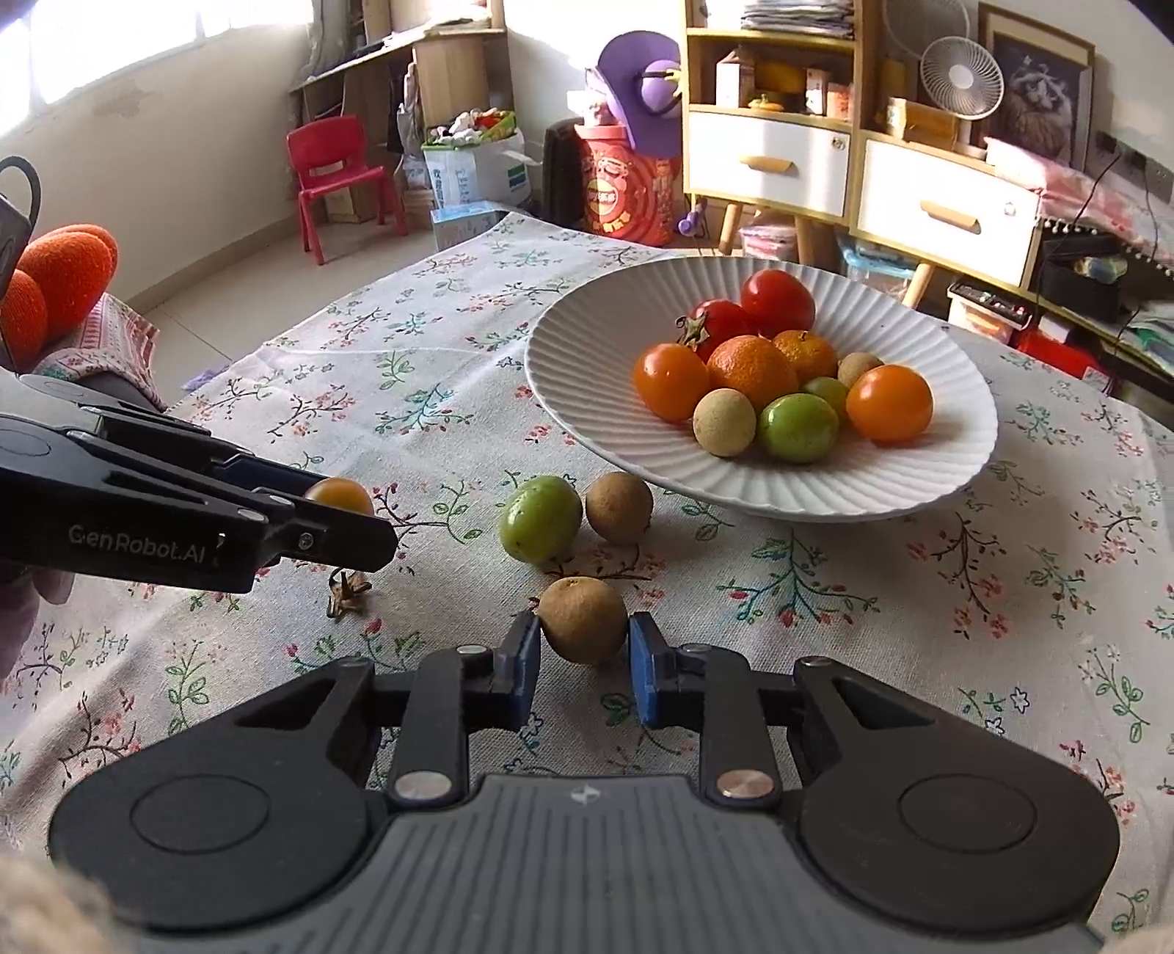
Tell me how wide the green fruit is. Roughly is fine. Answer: 3 cm.
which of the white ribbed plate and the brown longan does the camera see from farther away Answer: The white ribbed plate.
